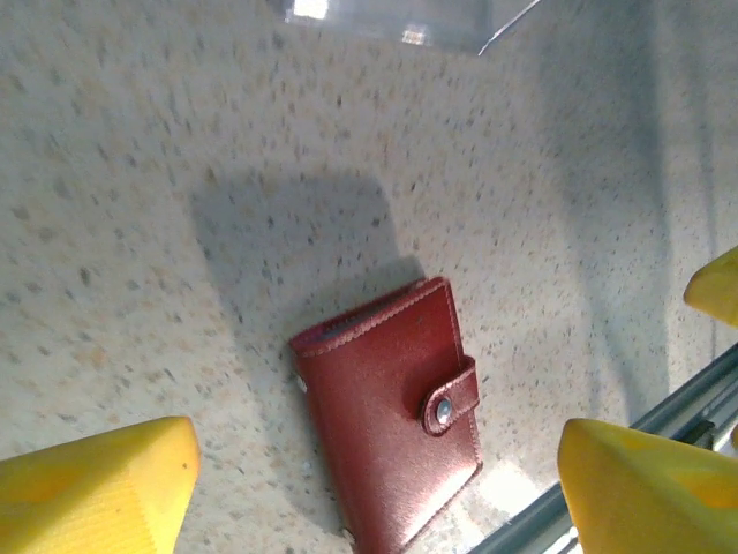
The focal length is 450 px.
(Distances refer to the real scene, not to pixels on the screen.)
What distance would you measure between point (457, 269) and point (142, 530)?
169 mm

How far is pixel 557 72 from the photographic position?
9.57 inches

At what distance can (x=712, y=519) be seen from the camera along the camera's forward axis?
56 millimetres

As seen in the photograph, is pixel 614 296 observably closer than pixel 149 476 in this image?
No

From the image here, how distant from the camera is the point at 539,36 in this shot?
231 mm

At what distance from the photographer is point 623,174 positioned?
0.978 ft

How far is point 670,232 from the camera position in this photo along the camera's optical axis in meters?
0.352

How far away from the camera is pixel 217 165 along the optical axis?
145mm

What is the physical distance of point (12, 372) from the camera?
0.395 ft

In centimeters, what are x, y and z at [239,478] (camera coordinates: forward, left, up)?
(16.3, 4.7, -7.4)

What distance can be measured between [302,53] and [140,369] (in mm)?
119

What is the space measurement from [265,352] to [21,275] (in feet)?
0.251

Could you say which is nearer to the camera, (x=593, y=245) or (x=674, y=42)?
(x=593, y=245)

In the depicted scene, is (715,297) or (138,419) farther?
(715,297)

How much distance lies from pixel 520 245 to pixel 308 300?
0.130 metres

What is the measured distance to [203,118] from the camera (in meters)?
0.141

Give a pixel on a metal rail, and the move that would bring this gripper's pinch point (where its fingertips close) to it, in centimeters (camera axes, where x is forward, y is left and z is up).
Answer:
[680,404], offset (32.4, -29.2, -8.6)

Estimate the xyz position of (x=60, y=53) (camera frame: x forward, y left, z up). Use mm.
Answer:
(118, 82, 59)
